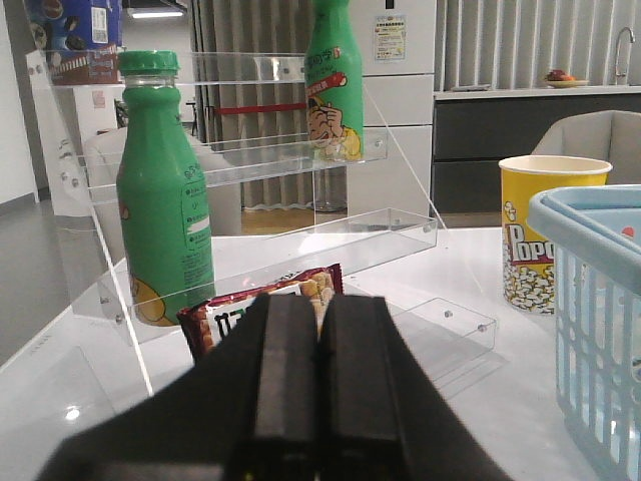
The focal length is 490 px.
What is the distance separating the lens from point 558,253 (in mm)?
375

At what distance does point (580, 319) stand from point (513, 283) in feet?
0.857

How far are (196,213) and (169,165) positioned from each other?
41 millimetres

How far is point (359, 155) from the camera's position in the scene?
0.566m

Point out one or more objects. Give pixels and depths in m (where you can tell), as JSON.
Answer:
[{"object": "green bottle", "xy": [162, 195], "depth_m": 0.357}, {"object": "clear shelf", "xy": [301, 256]}, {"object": "popcorn cup", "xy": [527, 220], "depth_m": 0.373}]

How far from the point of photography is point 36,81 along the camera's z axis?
17.42 inches

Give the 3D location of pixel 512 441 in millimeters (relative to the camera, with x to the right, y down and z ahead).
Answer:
(151, 177, 393)

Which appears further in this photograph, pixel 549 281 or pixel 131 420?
pixel 549 281

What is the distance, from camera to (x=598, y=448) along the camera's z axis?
35.0 centimetres

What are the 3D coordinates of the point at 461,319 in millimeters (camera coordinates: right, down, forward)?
(168, 121, 591)

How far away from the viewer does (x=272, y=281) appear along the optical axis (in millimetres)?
409

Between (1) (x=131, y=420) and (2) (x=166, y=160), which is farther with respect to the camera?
(2) (x=166, y=160)

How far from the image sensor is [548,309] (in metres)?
0.591

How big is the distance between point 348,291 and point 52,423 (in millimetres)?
373

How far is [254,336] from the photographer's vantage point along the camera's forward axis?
0.095 meters

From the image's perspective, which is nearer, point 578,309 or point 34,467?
point 578,309

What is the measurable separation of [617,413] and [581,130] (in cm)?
152.1

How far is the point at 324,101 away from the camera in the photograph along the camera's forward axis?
0.540 meters
